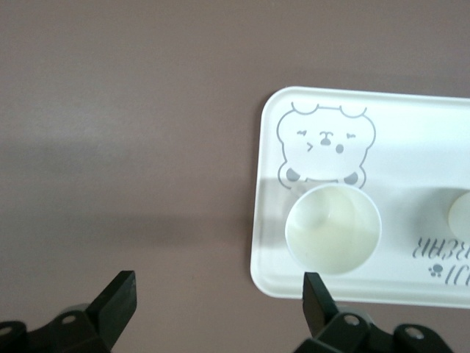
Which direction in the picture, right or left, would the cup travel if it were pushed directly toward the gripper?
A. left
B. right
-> A
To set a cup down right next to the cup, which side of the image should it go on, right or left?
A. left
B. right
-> B
